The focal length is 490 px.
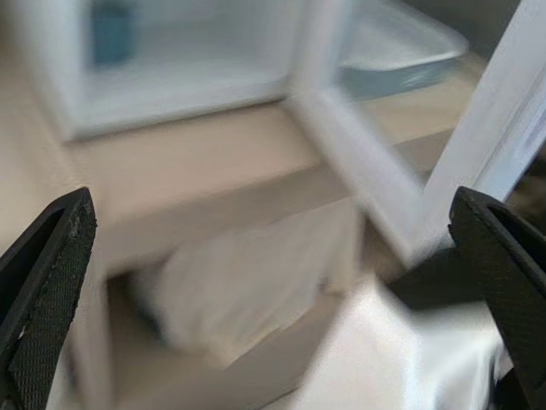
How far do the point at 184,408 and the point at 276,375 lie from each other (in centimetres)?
27.4

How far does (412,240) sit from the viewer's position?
53.1 cm

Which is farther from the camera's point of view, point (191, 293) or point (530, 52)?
point (191, 293)

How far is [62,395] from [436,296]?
70.8 cm

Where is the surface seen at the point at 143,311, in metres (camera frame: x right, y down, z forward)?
(-0.277, 0.225, 1.012)

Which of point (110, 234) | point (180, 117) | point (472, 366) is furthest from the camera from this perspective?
point (180, 117)

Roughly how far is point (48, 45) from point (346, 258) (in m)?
0.777

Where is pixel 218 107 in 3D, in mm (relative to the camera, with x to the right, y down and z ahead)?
(-84, -147, 737)

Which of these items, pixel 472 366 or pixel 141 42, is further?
pixel 141 42

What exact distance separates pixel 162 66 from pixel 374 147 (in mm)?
334

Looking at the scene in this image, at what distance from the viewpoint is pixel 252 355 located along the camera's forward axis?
3.457 feet

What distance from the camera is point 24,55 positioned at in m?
0.689

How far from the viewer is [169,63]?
73.2 centimetres

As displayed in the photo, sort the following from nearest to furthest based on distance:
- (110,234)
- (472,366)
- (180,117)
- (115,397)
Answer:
(472,366) → (110,234) → (180,117) → (115,397)

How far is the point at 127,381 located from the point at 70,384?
12.0cm

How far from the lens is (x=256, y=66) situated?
78.4 centimetres

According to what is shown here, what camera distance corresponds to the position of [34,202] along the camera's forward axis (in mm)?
529

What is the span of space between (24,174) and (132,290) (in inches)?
20.66

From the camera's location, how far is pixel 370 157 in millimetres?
610

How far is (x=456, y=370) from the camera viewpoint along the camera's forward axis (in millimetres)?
356

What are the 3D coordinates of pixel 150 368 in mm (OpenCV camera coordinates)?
(-245, 325, 941)

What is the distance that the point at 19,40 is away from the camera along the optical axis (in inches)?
27.31

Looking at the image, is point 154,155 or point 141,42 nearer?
point 154,155
